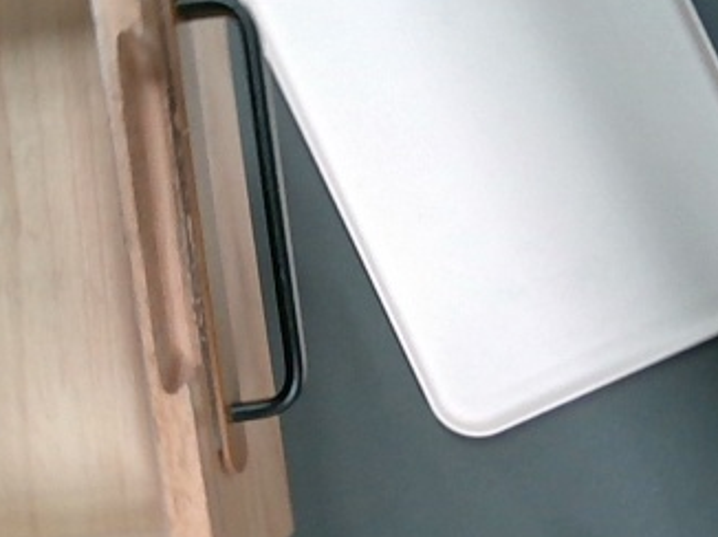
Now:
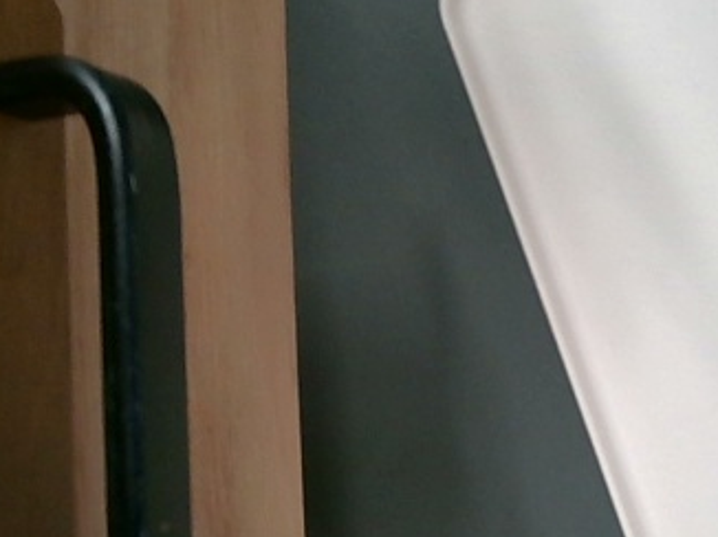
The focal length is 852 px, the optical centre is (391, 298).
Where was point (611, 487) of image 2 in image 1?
[365, 272]
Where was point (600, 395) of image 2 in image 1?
[354, 217]
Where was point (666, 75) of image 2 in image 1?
[377, 23]
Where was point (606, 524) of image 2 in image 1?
[364, 295]
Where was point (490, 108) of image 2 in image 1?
[271, 45]
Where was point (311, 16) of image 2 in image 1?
out of view
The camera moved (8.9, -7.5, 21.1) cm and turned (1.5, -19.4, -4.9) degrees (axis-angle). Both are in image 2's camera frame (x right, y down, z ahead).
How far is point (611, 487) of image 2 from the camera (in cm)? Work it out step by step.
Same point in image 1: (365, 272)
Lens distortion: small
With the camera's turn undone = (365, 272) rotated by (-1.5, 19.4, 4.9) degrees = (663, 304)
Parallax in y = 304 − 487 = -183 px
Pixels from centre = 304 − 298 = 6 px
Depth = (focal length × move down − pixels from centre × move ahead) / parallax = (852 × (-7.5) − 6 × 21.1) / (-183) = (-6390 − 126.6) / (-183) = -6516.6 / (-183) = 35.6 cm
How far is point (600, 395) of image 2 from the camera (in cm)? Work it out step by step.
Same point in image 1: (354, 217)
Lens distortion: small
With the camera's turn undone = (354, 217) rotated by (-1.5, 19.4, 4.9) degrees = (656, 246)
Parallax in y = 246 − 395 = -149 px
Pixels from centre = 246 − 298 = -52 px
Depth = (focal length × move down − pixels from centre × move ahead) / parallax = (852 × (-7.5) − (-52) × 21.1) / (-149) = (-6390 − (-1097.2)) / (-149) = -5292.8 / (-149) = 35.5 cm
